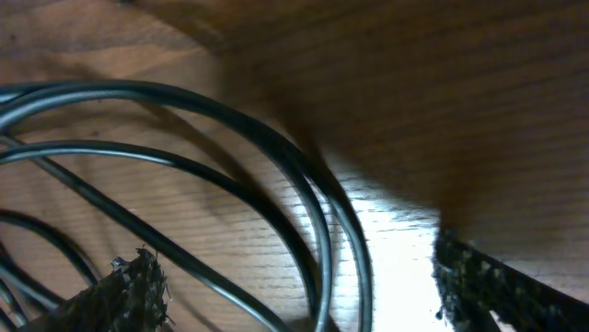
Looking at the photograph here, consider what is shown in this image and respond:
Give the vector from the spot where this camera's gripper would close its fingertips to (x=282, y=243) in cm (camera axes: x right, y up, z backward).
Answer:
(-0.3, 0.5, -1.9)

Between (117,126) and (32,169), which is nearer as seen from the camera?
(117,126)

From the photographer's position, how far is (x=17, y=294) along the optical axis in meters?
0.189

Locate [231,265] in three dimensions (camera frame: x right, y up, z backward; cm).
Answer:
(-2.5, -4.2, -12.5)

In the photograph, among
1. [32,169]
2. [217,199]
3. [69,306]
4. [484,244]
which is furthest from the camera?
[32,169]

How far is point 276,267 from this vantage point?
0.388 feet

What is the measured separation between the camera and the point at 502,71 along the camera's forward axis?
75 mm

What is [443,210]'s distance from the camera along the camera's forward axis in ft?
0.298

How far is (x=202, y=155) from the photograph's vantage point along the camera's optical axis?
11.1 centimetres

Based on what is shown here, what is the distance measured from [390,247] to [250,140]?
59 mm

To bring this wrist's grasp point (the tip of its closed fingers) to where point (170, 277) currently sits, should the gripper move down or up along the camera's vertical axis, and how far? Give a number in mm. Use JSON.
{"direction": "down", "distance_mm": 18}

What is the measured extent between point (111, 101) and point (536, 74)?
0.137 m

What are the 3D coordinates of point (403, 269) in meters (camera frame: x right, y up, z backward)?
(0.038, -0.036, -0.102)

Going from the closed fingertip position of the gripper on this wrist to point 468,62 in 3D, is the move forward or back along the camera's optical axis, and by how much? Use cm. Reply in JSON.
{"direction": "back", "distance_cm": 1.9}

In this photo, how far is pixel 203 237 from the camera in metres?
0.124

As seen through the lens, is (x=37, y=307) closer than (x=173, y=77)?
No

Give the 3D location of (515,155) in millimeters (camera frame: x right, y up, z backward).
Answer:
(60, 2, -80)

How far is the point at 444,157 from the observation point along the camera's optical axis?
0.086 m

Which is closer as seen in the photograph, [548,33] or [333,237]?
[548,33]

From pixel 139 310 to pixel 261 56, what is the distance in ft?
0.270

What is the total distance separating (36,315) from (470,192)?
256mm

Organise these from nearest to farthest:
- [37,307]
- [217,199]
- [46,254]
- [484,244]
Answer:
1. [484,244]
2. [217,199]
3. [46,254]
4. [37,307]

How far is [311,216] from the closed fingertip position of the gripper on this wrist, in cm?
2.0

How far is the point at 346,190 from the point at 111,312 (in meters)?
0.073

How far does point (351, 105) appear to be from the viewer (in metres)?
0.089

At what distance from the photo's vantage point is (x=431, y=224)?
0.306 ft

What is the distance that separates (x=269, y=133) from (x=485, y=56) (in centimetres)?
6.2
